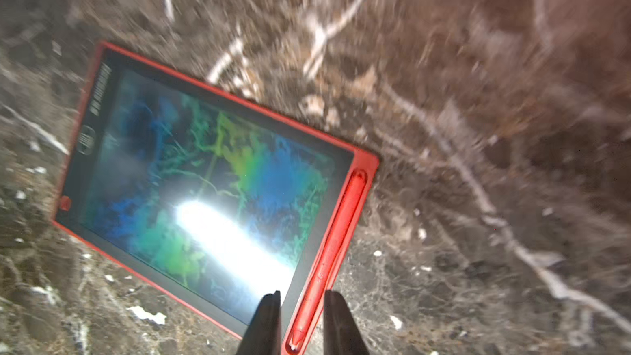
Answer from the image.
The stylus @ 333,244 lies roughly 0.076 m from the fingertips.
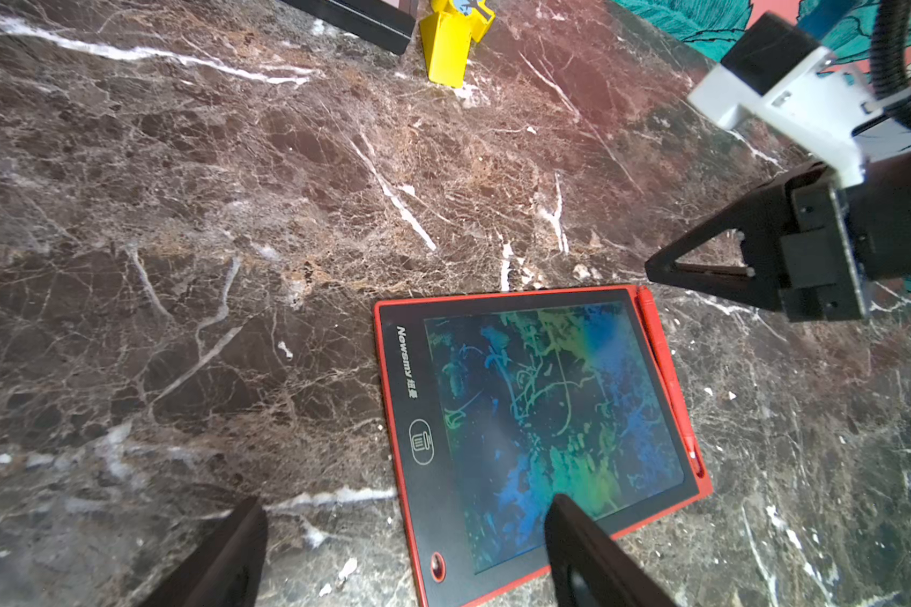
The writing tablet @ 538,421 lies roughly 0.140 m from the fingertips.
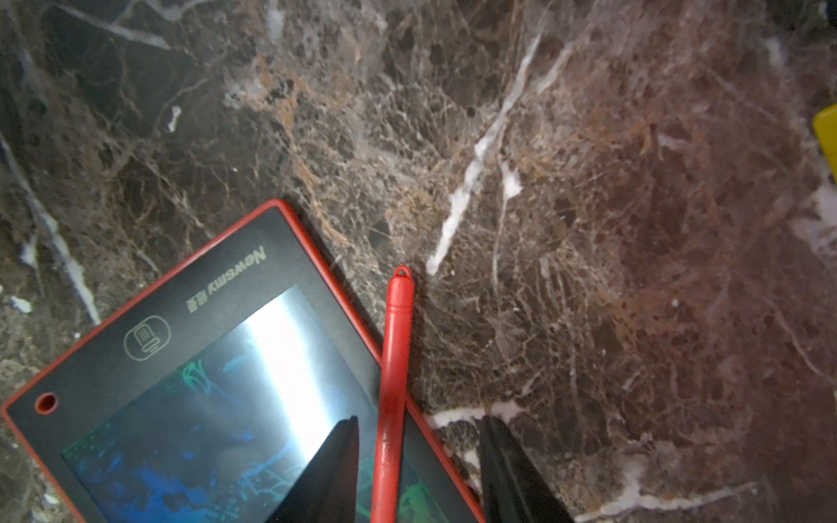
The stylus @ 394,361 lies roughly 0.023 m from the fingertips.
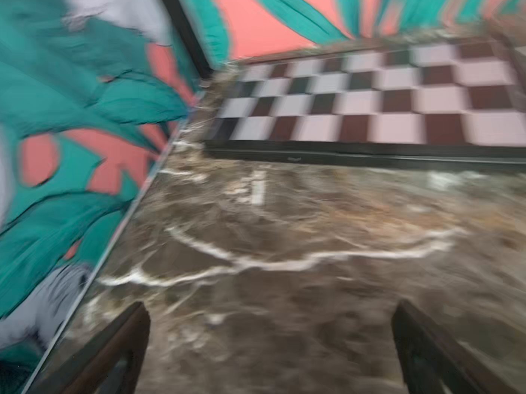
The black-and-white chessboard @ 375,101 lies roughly 0.196 m from the fingertips.
